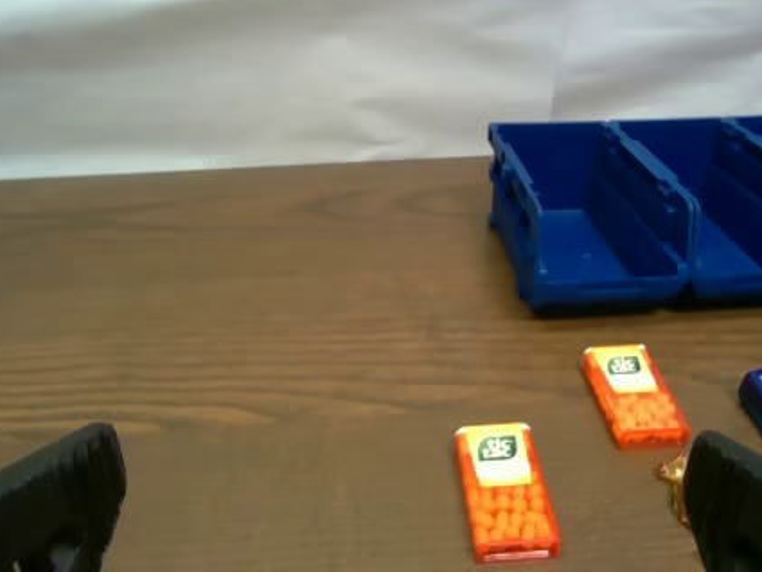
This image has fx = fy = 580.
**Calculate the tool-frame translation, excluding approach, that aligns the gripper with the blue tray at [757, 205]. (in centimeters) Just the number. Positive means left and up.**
[-25.1, -9.0]

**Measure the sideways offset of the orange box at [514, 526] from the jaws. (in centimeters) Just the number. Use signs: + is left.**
-4.7

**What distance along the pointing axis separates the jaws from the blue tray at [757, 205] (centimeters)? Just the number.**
34.8

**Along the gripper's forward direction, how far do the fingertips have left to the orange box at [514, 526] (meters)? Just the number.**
0.108

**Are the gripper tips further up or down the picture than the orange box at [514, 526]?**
up

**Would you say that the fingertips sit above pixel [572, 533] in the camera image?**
yes

